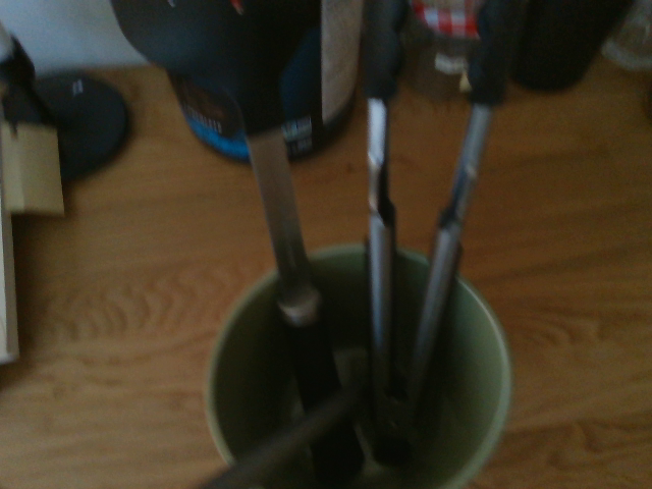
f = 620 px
Q: What's farther from the viewpoint: the point at <182, 204> or the point at <42, 471>? Answer in a sentence.
A: The point at <182, 204> is more distant.
Q: Checking: how far is the point at <545, 120> from the point at <540, 452>? Tell me briefly.
A: approx 243 millimeters
Q: What's the z-distance of the point at <100, 139> from the camera? Answer in a sentence.
A: I'd estimate 451 millimeters.
Q: In this picture, how far from the camera is the point at <545, 120>? Answer in a sentence.
A: That's 473 millimeters.
Q: If you measured from the camera, would the point at <540, 452> or the point at <164, 177> be closer? Answer in a sentence.
A: I'd say the point at <540, 452>.
Q: In this picture, how far from the camera is the point at <612, 409>? Tell me briefly.
A: Somewhere near 381 millimeters.
Q: What is the Euclidean distance between the point at <164, 177> and the point at <100, 139>? Answer in a sentence.
A: That's roughly 55 millimeters.
Q: How far is the point at <612, 409> from the point at <182, 204>? Tell me briefly.
A: Approximately 311 millimeters.
